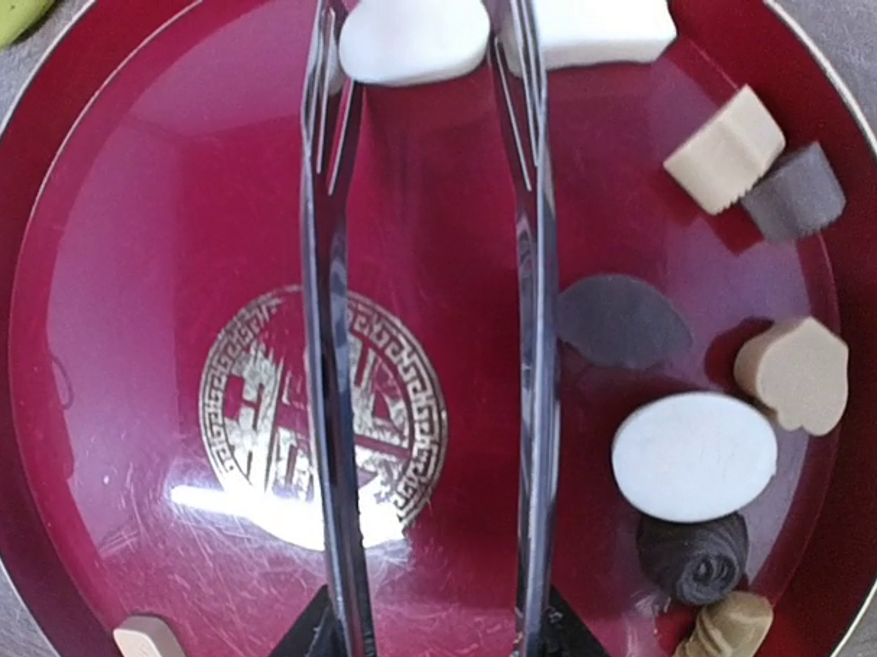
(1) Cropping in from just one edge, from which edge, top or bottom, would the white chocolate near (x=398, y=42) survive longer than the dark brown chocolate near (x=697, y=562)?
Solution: bottom
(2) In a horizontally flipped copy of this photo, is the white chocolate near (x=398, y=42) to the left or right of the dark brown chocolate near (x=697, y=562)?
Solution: right
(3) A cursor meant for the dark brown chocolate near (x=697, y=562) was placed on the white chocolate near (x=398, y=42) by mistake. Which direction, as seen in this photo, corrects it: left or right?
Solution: right
